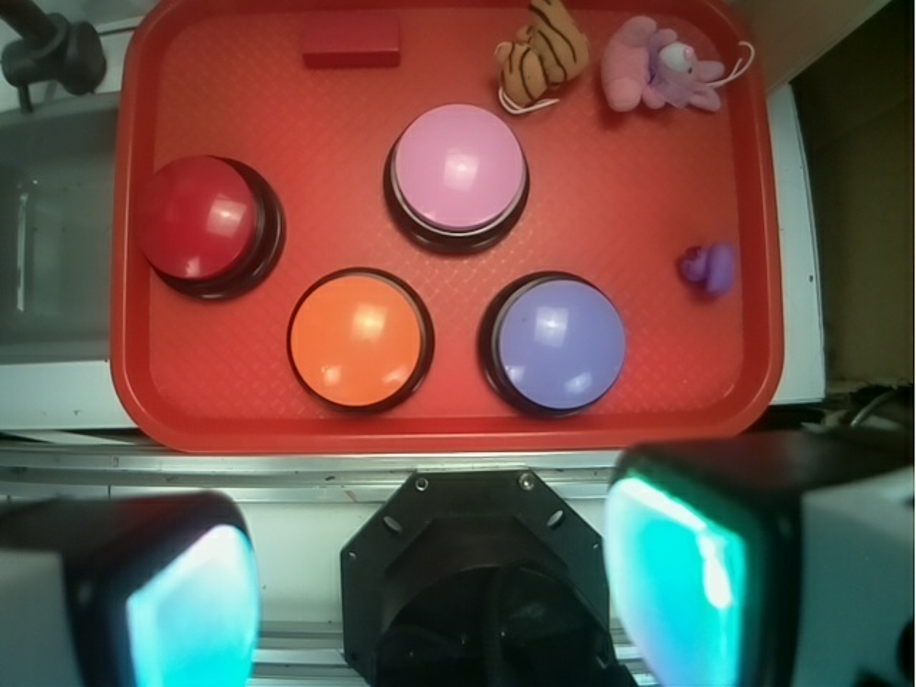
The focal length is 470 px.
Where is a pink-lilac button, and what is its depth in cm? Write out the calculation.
Position in the image: (460, 172)
Edge pixels: (391, 169), (525, 169)
Size in pixels = 525 - 391 = 134 px
Real size ≈ 7.6 cm
Depth = focal length · real size / size in pixels = 470 · 7.6 / 134 = 26.7 cm
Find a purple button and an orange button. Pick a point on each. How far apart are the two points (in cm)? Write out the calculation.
Purple button: at (560, 342), depth ≈ 25.7 cm
Orange button: at (358, 339), depth ≈ 25.8 cm
Offset across the image ≈ 11.0 cm
Depth offset = 25.8 - 25.7 = 0.1 cm
Distance = √(offset across the image² + depth offset²) = √(11.0² + 0.1²) = 11.0 cm
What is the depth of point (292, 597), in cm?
28.8
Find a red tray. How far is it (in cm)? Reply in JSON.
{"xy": [142, 357], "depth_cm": 29.2}
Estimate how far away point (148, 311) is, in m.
0.294
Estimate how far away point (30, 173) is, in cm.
31.0
